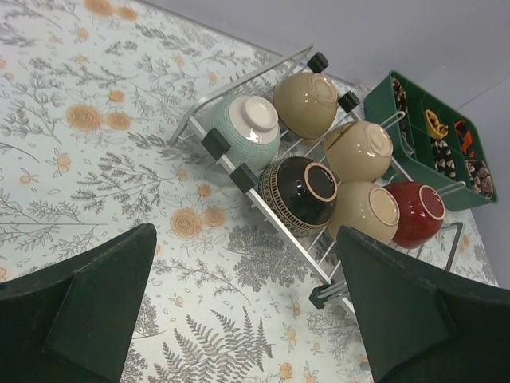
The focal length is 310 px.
[request] How far would the fingers have to move in a straight line to touch the dish rack @ (333, 291)? (in millimetres) No need to be exact. Leave out the unit.
[reply] 258
[request] The tan bowl @ (358, 148): nearer than 780 millimetres to the end effector's fingertips?
[reply] Yes
